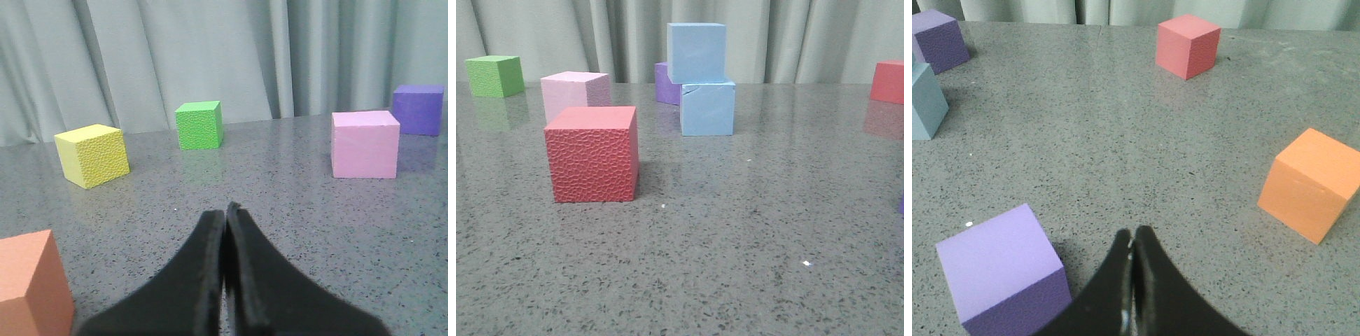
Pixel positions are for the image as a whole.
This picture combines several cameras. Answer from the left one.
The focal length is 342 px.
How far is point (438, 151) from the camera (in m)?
0.423
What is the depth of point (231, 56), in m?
0.608
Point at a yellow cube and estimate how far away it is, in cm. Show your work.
Position in the image: (92, 154)
Endpoints: (60, 164), (125, 147)
Apparent span = sqrt((125 - 60)^2 + (164 - 147)^2) = 67 px
Physical span: about 8.6 cm
Distance = focal length * physical span / apparent span = 342 * 8.6 / 67 = 43.9 cm
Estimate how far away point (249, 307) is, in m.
0.065
